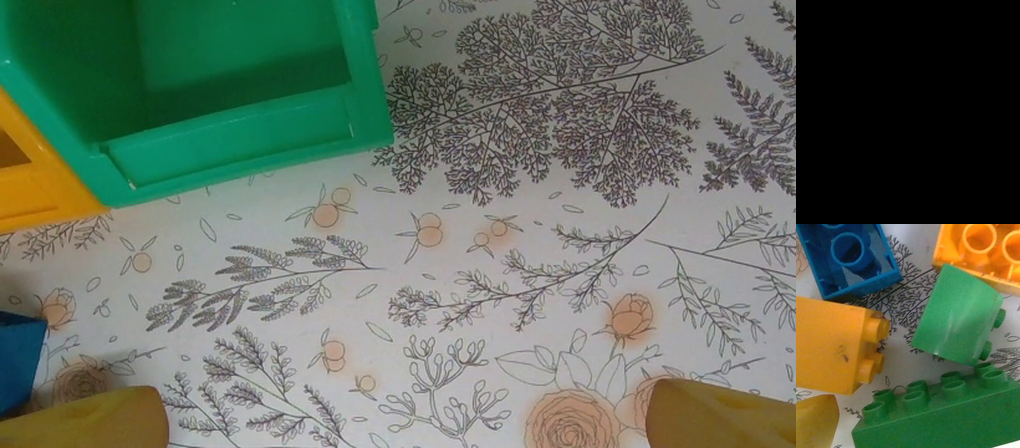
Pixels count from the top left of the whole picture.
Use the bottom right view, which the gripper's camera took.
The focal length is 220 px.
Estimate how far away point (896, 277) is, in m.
0.093
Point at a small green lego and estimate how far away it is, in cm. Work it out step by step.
Pixel: (957, 315)
Opposite edges: (945, 359), (978, 279)
Size in the image = sqrt((978 - 945)^2 + (359 - 279)^2) = 87 px
True size: about 3.1 cm
Depth = focal length * true size / size in the image = 220 * 3.1 / 87 = 7.8 cm
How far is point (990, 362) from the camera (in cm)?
9.9
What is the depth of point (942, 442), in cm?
7.7
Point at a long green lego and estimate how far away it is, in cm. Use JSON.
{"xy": [940, 421], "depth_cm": 7.7}
